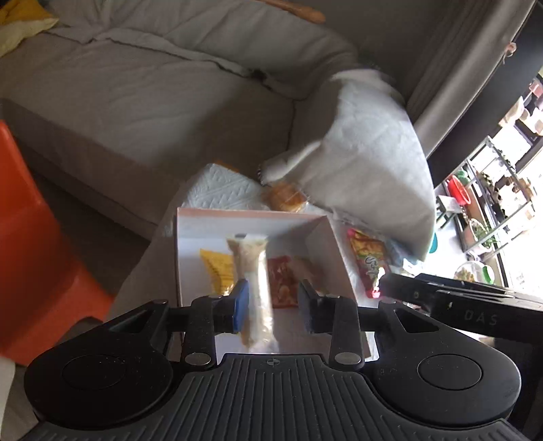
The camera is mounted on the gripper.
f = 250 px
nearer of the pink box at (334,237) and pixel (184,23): The pink box at (334,237)
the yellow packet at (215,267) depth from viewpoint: 277 mm
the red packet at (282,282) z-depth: 306 mm
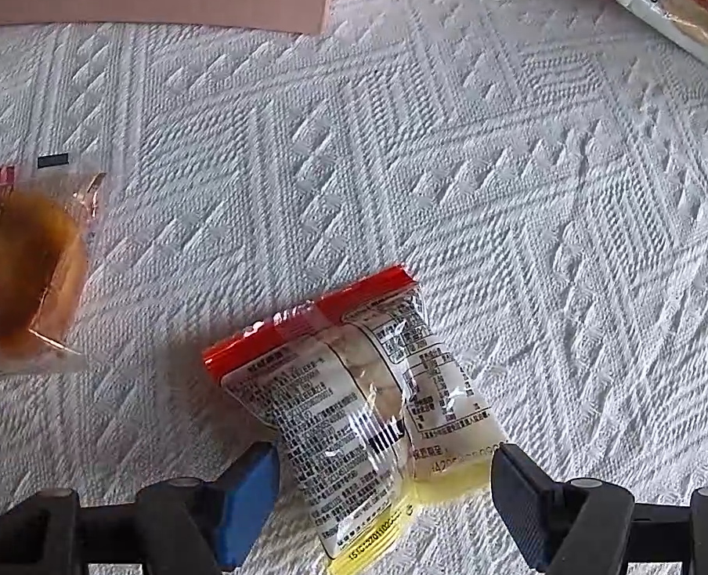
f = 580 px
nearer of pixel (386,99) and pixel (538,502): Pixel (538,502)
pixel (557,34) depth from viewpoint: 234 mm
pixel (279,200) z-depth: 189 mm
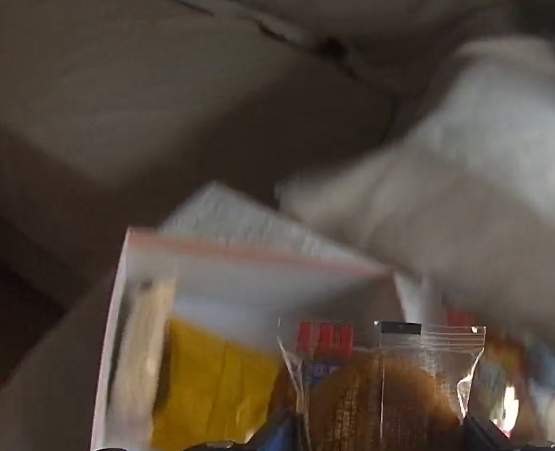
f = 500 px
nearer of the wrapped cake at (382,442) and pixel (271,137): The wrapped cake at (382,442)
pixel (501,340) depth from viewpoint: 404 mm
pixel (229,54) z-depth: 808 mm
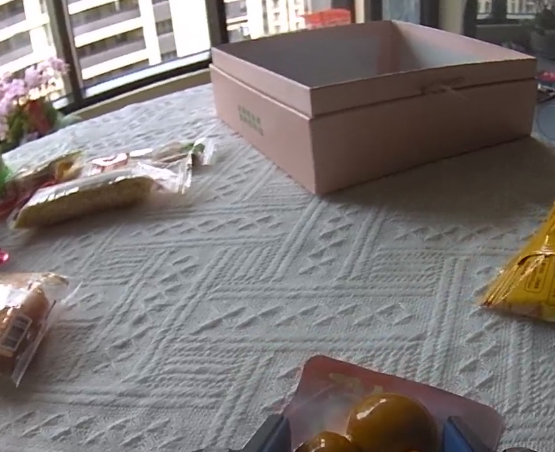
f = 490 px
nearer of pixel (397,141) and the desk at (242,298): The desk at (242,298)
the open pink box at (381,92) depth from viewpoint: 283 mm
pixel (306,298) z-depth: 221 mm
